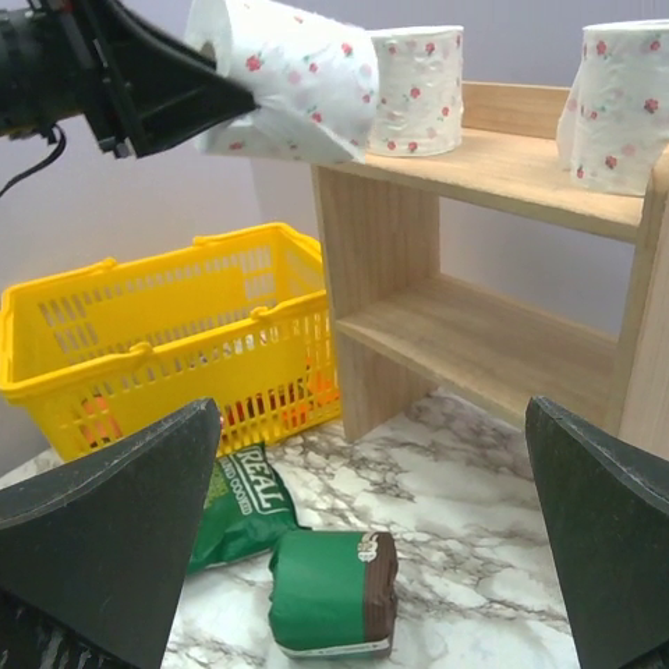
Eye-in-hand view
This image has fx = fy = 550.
- Placing cropped thumbnails of the roll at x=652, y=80 and the green package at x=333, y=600 side by side in their original left-to-right order, which would be at the left end, the green package or the roll?
- the green package
- With pixel x increasing to the right, is the image centre's x minus the roll's x-coordinate negative or positive?
- negative
- Which of the gripper's sides, right or left, faces away from the green package from the wrist camera's view?
- right
